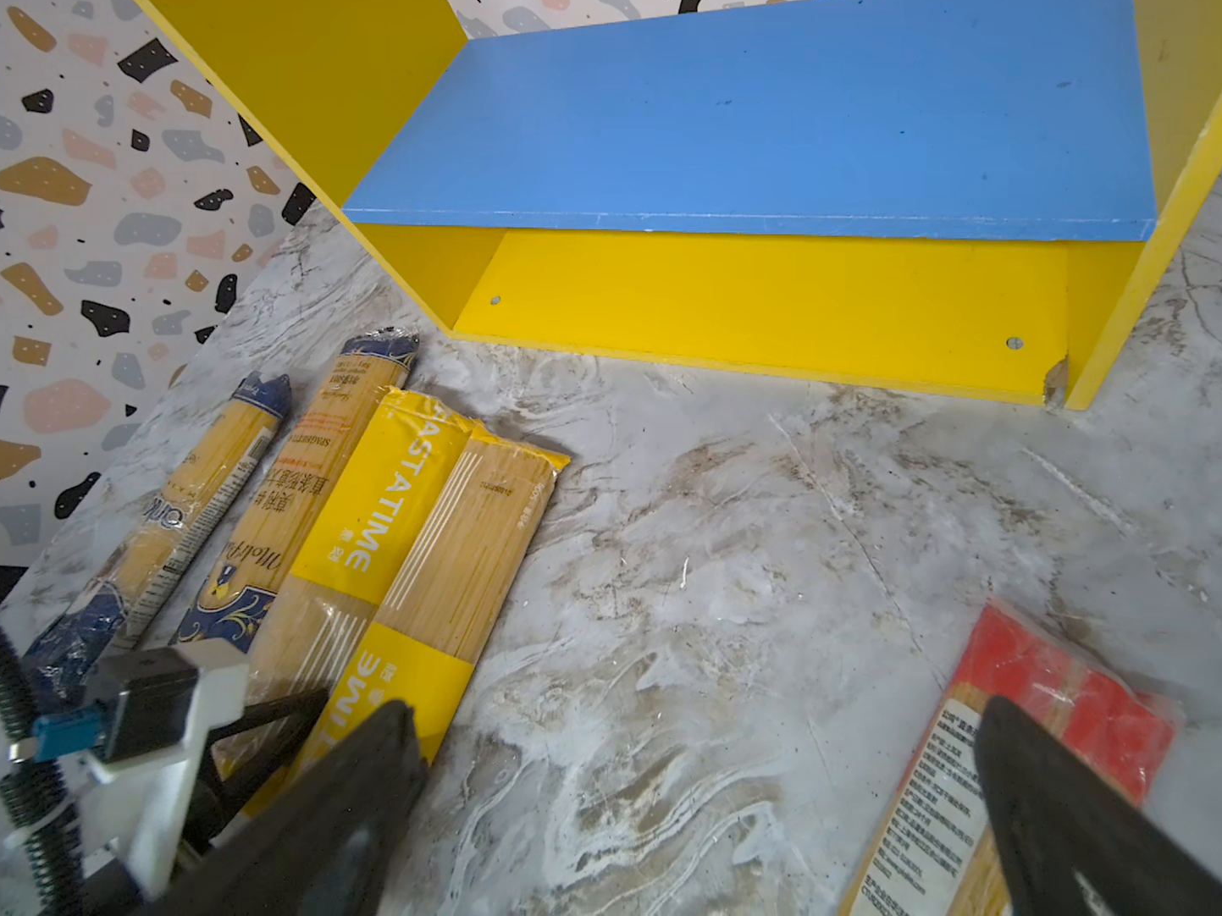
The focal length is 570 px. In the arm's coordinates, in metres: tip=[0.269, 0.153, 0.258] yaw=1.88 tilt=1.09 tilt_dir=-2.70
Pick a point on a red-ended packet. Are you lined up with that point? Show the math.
Red-ended packet: pixel (932, 871)
Spot straight below the gripper: (818, 793)
Error right in the image ≈ 0.047 m
Error up in the image ≈ -0.029 m
Image right, in the arm's axes = (cos(yaw), sin(yaw)) = (cos(1.88), sin(1.88)) = (-0.304, 0.953)
Image up, in the arm's axes = (-sin(yaw), cos(yaw)) = (-0.953, -0.304)
Move = error right × image right + error up × image up = 0.047 × (-0.304, 0.953) + (-0.029) × (-0.953, -0.304) = (0.013, 0.054) m
Goal = tip + move = (0.269, 0.153) + (0.013, 0.054) = (0.282, 0.207) m
Distance to move = √(0.013² + 0.054²) = 0.056 m
Lined up (within 0.02 m)? 0.056 ≥ 0.02, so no
